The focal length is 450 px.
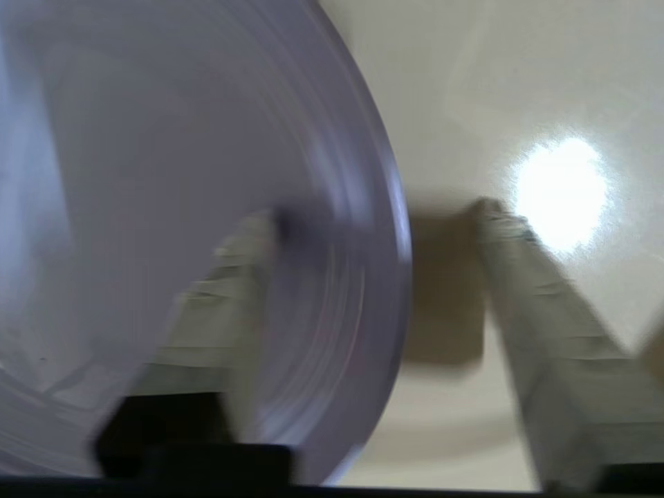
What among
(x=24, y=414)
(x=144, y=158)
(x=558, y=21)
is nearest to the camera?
(x=558, y=21)

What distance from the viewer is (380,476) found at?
0.492 feet

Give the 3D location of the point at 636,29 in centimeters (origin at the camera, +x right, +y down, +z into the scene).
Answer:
(7.0, -5.0, 9.9)

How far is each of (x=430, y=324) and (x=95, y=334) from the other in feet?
0.340

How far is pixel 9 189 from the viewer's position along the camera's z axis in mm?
127

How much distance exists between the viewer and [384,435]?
0.144 m

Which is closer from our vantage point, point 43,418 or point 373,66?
point 373,66

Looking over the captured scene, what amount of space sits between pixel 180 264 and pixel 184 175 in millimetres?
26

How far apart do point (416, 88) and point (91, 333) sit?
0.395ft

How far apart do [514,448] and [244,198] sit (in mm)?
115

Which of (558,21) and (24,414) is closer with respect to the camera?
(558,21)

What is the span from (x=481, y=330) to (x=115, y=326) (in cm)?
11.1

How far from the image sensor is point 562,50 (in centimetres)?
10.3

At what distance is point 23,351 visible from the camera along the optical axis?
14.3 centimetres

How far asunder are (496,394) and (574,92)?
88 mm

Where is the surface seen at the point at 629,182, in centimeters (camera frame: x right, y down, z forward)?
(7.6, -1.7, 11.1)

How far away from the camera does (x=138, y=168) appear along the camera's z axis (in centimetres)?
12.2

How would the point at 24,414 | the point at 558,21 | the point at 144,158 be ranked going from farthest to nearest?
the point at 24,414 → the point at 144,158 → the point at 558,21

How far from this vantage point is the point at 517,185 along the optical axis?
11.5 centimetres

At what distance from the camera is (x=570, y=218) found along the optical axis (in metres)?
0.117

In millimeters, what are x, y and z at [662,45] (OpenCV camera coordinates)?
(76, -47, 100)

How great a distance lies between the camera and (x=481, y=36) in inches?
4.07
